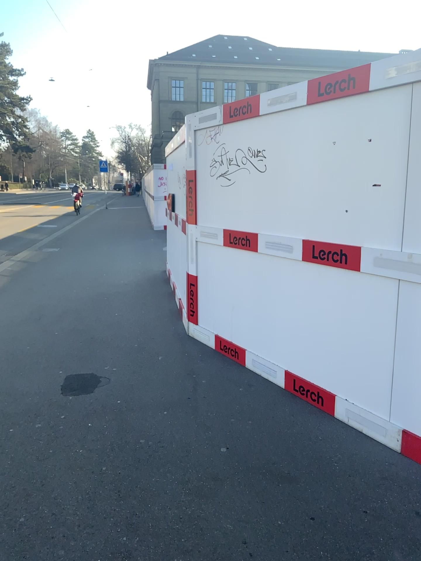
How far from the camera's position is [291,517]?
2.13m

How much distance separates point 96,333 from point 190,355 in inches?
41.0

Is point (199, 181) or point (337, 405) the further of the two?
point (199, 181)

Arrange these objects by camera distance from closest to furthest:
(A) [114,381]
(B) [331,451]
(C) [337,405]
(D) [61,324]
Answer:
(B) [331,451] → (C) [337,405] → (A) [114,381] → (D) [61,324]

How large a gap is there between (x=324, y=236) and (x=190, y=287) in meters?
1.86

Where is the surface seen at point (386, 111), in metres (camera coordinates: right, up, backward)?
(0.93, 0.86, -2.48)

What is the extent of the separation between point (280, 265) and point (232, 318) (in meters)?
0.85

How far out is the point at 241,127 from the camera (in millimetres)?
3660

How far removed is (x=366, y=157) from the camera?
262 cm

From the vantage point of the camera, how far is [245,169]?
3639mm

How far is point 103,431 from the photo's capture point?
2863 millimetres

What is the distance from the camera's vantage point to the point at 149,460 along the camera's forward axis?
2584 mm

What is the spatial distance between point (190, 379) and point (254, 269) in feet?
3.26

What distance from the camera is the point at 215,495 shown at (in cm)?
228

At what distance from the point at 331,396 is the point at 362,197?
1305 millimetres

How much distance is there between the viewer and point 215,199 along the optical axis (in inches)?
160

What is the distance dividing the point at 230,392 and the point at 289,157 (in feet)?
5.66

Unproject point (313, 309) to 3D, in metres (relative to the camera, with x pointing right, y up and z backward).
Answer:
(0.70, -0.23, -3.16)

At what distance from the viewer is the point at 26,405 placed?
3211 millimetres

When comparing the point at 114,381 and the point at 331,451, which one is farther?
the point at 114,381

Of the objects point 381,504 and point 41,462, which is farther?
point 41,462

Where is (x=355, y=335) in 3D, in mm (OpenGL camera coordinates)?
(885, -371, -2852)

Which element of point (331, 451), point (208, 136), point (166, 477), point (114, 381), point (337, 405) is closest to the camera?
point (166, 477)
